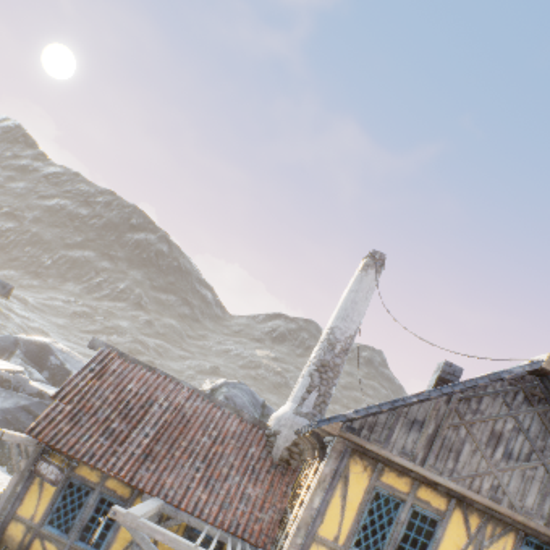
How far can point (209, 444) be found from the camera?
13.7 m

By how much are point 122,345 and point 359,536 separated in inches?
2803

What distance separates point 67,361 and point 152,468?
26156 mm

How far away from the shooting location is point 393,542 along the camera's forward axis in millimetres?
9177

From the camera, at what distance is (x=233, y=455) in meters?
13.7

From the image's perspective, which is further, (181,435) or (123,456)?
(181,435)

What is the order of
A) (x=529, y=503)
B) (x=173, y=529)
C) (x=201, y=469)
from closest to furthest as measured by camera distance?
(x=529, y=503)
(x=173, y=529)
(x=201, y=469)

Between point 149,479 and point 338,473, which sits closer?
point 338,473

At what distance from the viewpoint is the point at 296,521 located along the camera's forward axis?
9.50m

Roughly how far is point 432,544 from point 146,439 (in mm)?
7467

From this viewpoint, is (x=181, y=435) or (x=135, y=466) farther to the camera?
(x=181, y=435)

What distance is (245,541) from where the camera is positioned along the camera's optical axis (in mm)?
11490

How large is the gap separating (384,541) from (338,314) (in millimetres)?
7618

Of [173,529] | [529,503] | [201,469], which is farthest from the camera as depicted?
[201,469]

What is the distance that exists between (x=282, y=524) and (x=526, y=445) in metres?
5.74

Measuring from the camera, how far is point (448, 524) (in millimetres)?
9354

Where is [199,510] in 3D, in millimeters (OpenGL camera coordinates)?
(-1806, -5756, -11755)

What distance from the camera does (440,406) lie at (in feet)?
32.4

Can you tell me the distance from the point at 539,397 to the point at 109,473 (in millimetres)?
9754

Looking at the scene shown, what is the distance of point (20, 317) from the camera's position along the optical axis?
209 ft

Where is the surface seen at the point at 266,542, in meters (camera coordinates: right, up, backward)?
(-0.20, -6.51, -11.59)

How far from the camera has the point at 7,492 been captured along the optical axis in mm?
11909

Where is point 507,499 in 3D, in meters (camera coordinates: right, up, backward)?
(4.46, -4.35, -9.32)
